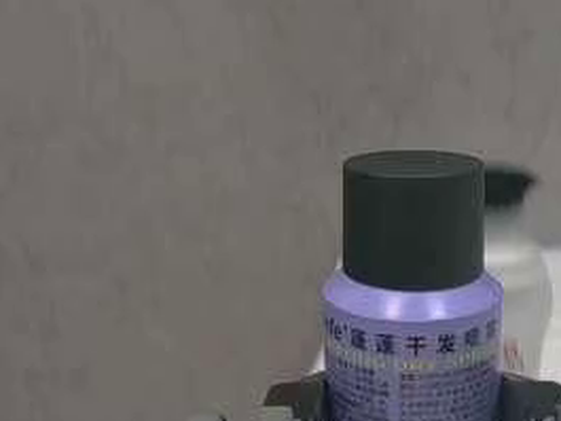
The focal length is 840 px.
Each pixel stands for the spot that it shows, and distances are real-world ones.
direct distance pixel (227, 206)–pixel (202, 273) - 51 millimeters
depth at pixel (183, 189) - 550 millimeters
pixel (73, 32) camera depth - 538 millimeters
estimated depth of pixel (200, 360) - 581 millimeters
pixel (202, 273) camera depth - 563 millimeters
Distance (pixel (183, 189), pixel (200, 360)) - 121 millimeters
pixel (231, 322) ↔ pixel (73, 32) distance - 212 millimeters
